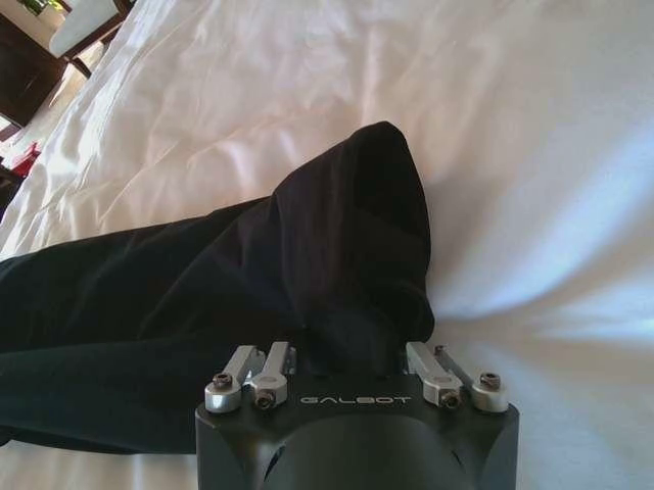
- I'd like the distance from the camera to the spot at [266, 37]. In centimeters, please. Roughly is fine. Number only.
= 44
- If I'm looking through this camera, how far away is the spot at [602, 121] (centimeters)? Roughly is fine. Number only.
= 19
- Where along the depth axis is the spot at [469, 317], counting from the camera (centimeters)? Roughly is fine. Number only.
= 19
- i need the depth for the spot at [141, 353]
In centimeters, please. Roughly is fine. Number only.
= 26
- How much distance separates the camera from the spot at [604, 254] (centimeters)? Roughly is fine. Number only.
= 17
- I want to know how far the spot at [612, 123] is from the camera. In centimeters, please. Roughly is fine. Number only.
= 19
